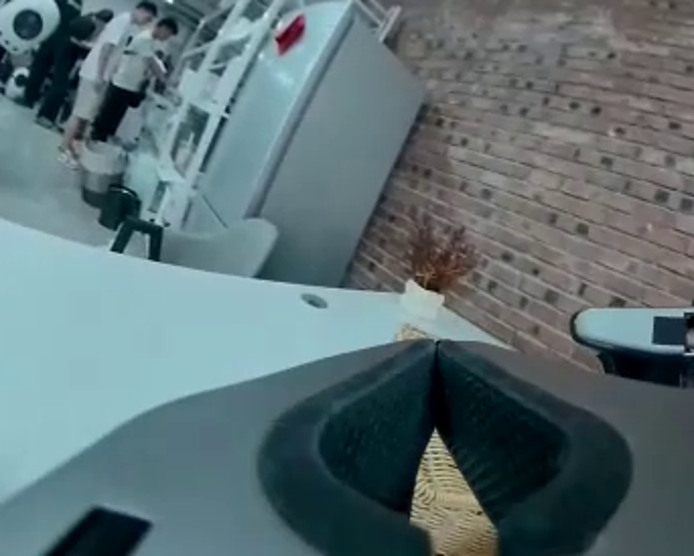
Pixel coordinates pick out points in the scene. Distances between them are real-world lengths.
Tell me how far it is between point (690,84) and point (345,145). A rough figure will do.
Answer: about 1230 millimeters
What's the range from the camera to point (565,19)? A rough figure will do.
Answer: about 704 millimeters
What is the range offset of point (394,242) behind point (481,262)? A rough figure will do.
Answer: about 281 millimeters
